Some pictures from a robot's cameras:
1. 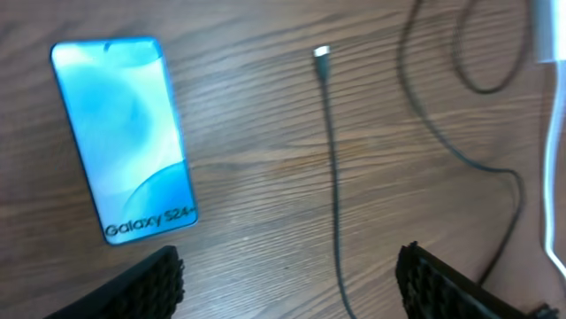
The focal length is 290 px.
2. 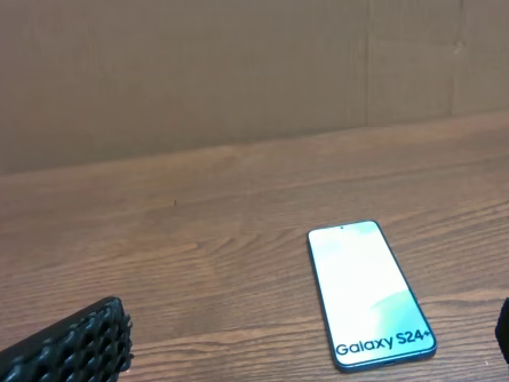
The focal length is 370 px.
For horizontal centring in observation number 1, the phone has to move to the right.
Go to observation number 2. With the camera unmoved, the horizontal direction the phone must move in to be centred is left.
